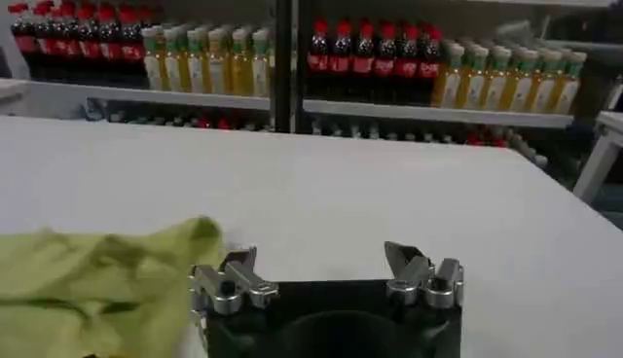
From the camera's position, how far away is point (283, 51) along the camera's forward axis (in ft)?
3.021

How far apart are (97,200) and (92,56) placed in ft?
3.068

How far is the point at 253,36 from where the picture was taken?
1.031 m

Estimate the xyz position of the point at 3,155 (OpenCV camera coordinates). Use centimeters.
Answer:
(-46.4, -4.5, 47.5)

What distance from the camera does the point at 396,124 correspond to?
4.245ft

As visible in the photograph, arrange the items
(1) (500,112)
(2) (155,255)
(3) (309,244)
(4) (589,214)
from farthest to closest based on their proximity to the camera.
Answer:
(1) (500,112) → (4) (589,214) → (3) (309,244) → (2) (155,255)

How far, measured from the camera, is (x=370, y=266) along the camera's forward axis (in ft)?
1.042

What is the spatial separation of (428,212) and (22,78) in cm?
143.4

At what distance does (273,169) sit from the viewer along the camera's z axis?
0.484 metres

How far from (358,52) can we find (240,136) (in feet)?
1.994

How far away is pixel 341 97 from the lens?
107.6cm

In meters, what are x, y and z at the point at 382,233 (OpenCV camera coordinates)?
(0.075, 0.055, 0.363)

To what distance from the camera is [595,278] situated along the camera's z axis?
0.318 meters

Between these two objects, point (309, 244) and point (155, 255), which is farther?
point (309, 244)

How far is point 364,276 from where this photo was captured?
0.304 metres

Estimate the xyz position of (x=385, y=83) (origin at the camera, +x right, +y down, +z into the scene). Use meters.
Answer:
(0.232, -0.336, 1.057)

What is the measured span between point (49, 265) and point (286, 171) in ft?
0.962

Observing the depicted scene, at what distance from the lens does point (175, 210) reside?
0.379 meters

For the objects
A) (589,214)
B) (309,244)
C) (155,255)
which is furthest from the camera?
(589,214)

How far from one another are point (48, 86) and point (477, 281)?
1.354 meters

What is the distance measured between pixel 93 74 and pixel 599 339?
4.569ft

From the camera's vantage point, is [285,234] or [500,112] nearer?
[285,234]

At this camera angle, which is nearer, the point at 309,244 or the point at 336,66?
the point at 309,244
